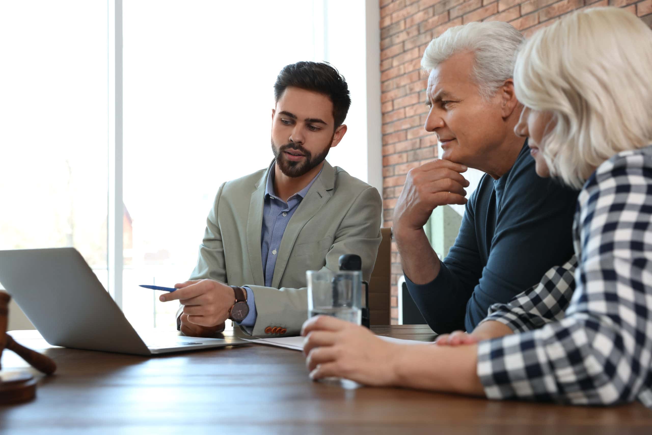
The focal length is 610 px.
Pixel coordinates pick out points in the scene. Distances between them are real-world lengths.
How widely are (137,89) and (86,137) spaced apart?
0.52 meters

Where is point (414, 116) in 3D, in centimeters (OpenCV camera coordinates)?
(68, -77, 463)

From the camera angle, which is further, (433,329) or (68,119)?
(68,119)

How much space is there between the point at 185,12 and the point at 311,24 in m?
1.10

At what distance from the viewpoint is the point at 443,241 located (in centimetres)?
431

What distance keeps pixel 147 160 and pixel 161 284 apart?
934 millimetres

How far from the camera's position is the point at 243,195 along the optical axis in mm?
2025

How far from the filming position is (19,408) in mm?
732

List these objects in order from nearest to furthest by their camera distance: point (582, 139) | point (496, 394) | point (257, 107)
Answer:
point (496, 394) → point (582, 139) → point (257, 107)

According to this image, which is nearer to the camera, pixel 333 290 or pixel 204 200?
pixel 333 290

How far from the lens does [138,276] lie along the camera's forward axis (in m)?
4.34

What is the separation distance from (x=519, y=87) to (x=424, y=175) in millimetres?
612

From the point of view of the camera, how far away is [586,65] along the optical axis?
2.87 feet

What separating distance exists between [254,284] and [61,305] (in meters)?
0.82

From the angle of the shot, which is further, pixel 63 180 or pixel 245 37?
pixel 245 37

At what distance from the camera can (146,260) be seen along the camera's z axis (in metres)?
4.39

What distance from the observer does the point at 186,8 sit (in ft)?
15.4

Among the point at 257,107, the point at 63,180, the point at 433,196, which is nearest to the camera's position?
the point at 433,196

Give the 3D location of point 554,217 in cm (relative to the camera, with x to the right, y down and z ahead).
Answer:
(48, 0, 127)

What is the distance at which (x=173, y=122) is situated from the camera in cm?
457

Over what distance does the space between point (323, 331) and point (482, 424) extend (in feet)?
0.90

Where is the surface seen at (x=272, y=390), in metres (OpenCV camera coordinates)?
(-0.07, 0.23, 0.82)

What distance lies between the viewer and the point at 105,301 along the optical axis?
106cm
